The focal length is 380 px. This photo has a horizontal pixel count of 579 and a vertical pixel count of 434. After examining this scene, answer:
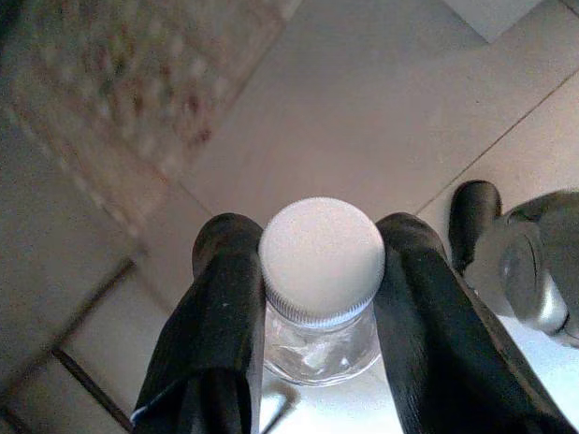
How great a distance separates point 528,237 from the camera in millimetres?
247

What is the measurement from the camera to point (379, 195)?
0.611m

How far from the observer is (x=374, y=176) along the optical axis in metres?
0.607

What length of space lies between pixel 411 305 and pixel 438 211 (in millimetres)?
566

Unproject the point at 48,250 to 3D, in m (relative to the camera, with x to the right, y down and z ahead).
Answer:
(-0.540, 0.074, 0.851)

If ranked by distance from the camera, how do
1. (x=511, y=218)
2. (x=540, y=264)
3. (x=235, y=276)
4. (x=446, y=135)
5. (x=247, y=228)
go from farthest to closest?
(x=446, y=135) > (x=511, y=218) > (x=540, y=264) > (x=247, y=228) > (x=235, y=276)

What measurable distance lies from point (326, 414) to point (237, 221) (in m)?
0.738

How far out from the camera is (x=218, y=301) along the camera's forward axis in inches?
2.56

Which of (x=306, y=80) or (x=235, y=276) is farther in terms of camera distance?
(x=306, y=80)

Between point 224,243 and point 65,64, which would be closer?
point 224,243

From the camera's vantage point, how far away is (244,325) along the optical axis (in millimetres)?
62

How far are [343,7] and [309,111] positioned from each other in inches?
6.29

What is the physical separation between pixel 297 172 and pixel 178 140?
0.230m

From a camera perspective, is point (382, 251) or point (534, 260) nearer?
point (382, 251)

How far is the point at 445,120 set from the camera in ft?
1.846

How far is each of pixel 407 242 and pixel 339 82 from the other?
558 mm

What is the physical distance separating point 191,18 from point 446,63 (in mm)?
417

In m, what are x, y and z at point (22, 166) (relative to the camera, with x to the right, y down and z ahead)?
(-0.576, -0.108, 0.819)

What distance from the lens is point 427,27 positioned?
0.543 metres

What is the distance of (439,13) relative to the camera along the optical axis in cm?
53.5

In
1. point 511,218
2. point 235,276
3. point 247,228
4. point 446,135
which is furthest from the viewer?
point 446,135

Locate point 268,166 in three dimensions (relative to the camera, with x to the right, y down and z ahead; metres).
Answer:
(-0.035, -0.087, 0.653)

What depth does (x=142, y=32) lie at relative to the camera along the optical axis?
66.3cm
